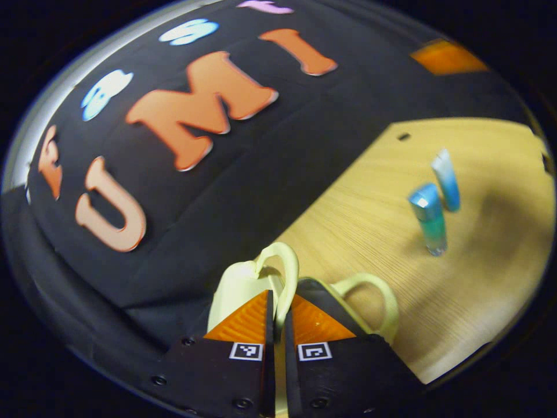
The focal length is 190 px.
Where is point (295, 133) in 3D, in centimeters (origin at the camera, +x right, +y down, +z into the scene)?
(5.1, -25.1, 50.5)

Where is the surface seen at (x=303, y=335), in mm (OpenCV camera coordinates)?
(13, 72, 72)

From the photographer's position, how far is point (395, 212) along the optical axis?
0.34 meters

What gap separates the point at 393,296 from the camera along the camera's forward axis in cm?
21.6

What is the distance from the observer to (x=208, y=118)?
0.42 m

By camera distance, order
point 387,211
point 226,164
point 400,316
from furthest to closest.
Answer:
point 226,164 > point 387,211 > point 400,316

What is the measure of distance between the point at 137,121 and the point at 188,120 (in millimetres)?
170

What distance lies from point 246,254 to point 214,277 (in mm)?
157

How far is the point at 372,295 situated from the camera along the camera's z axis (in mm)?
250

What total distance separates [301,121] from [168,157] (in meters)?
0.40

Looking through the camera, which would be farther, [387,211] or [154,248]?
[154,248]

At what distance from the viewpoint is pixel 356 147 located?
0.57 metres

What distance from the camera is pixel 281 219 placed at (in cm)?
59.6

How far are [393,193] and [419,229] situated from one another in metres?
0.14

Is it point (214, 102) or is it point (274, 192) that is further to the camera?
point (274, 192)

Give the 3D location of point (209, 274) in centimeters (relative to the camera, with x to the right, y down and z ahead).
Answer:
(-24.2, 26.2, 58.3)

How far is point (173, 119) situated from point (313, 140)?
418mm

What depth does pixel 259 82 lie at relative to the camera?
41.7 centimetres

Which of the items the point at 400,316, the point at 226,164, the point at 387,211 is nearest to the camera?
the point at 400,316

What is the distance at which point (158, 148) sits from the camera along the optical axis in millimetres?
422

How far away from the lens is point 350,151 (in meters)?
0.57

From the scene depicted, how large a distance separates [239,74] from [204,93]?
4.72 inches

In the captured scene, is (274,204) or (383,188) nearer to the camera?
(383,188)
